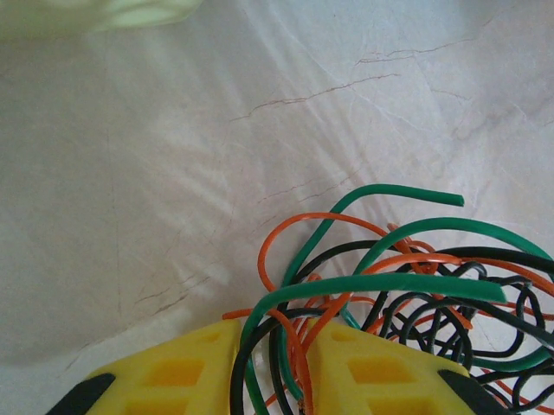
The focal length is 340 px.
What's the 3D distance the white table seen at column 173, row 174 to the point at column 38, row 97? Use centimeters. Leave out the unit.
3.4
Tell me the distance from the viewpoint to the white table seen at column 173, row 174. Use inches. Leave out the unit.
3.6
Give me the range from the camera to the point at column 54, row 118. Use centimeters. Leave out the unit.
7.7
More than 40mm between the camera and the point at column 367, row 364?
Yes
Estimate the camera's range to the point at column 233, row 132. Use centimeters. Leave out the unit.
9.9
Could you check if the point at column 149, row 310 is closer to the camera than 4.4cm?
No
